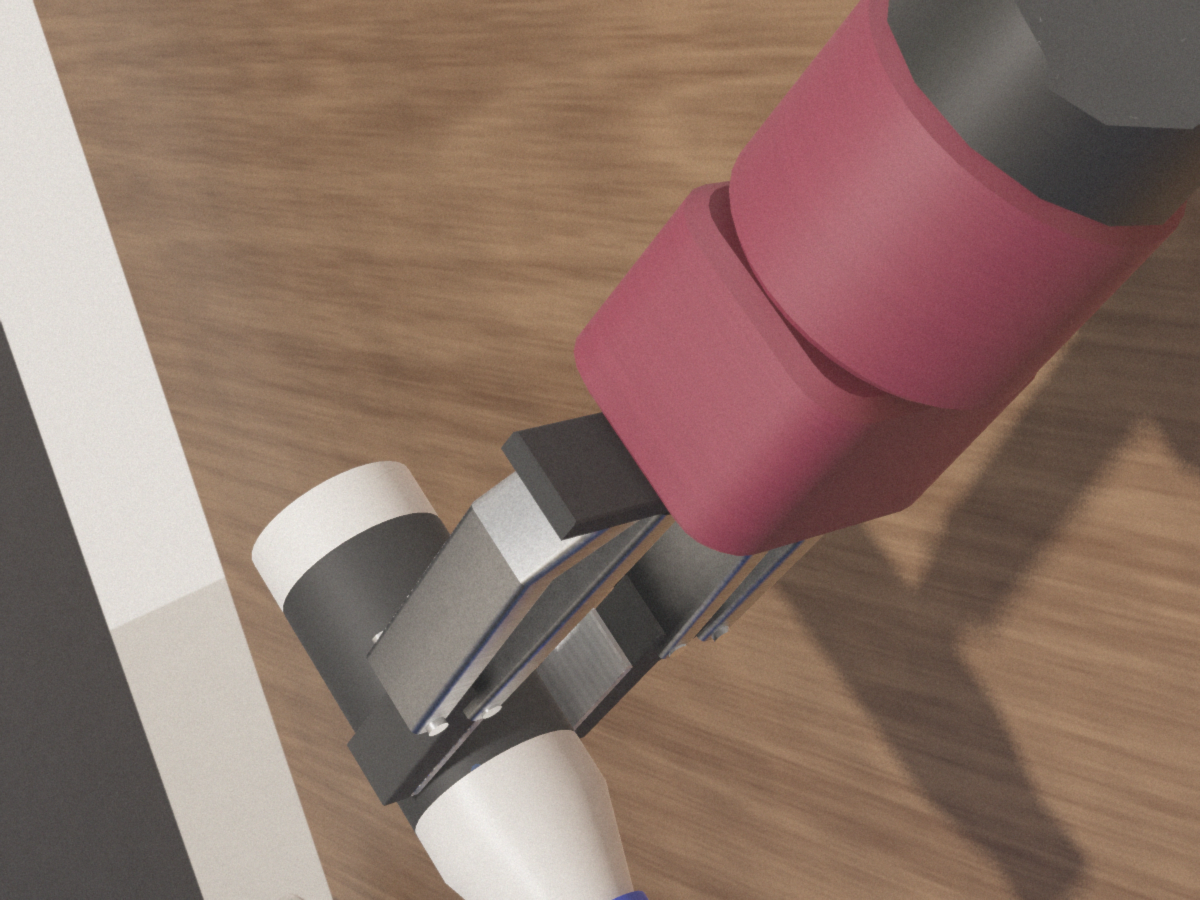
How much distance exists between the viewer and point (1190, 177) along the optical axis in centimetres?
44.9

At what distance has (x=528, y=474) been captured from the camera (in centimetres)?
49.6

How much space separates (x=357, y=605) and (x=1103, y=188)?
0.722ft

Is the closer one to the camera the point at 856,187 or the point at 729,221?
the point at 856,187

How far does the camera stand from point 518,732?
1.920 feet

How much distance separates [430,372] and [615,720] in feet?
0.450

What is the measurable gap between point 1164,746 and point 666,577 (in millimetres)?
160

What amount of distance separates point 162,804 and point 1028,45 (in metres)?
0.806

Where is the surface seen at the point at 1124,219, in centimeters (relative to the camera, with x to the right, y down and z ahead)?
(8.8, -3.9, 45.1)

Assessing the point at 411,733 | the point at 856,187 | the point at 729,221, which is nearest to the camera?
the point at 856,187

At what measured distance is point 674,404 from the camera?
49.4 cm

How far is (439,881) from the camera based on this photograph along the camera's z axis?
3.667 ft

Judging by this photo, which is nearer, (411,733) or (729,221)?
(729,221)

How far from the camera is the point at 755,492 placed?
488mm

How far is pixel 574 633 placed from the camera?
1.988 ft

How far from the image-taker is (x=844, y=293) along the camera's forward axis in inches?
18.32

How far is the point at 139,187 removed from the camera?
1093 mm

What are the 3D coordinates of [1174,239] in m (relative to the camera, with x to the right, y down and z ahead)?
(0.128, -0.047, 0.598)

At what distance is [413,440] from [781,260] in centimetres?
50.9

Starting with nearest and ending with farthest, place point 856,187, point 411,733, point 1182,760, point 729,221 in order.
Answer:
point 856,187 < point 729,221 < point 411,733 < point 1182,760

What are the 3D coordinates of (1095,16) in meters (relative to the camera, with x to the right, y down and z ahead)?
(0.077, -0.067, 0.416)

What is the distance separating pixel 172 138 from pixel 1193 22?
696 millimetres
